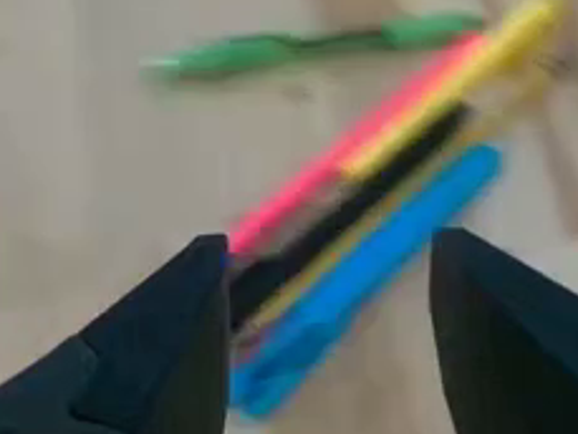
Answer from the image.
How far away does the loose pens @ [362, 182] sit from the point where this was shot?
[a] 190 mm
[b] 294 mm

b

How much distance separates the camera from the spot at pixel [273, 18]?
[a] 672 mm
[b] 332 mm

b

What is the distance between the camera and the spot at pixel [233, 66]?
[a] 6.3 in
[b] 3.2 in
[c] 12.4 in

c

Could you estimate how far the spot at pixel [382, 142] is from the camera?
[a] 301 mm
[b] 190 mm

a

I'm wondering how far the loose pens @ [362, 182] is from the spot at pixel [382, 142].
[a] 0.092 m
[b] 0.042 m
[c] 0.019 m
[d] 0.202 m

c

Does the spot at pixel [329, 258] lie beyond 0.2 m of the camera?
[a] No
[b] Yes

b

